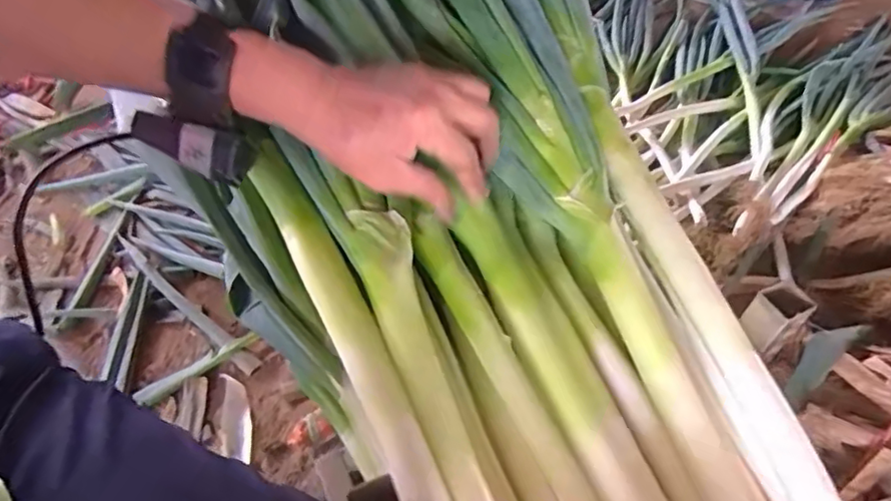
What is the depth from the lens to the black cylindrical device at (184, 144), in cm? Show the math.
Edge pixels: (130, 126), (253, 163)
True size across the line of sight ≈ 8.0 cm
Size in the image = sqrt((253 - 130)^2 + (163 - 126)^2) = 128 px
Focal length ≈ 570 px
Distance = focal length * true size / size in the image = 570 * 8.0 / 128 = 35.6 cm
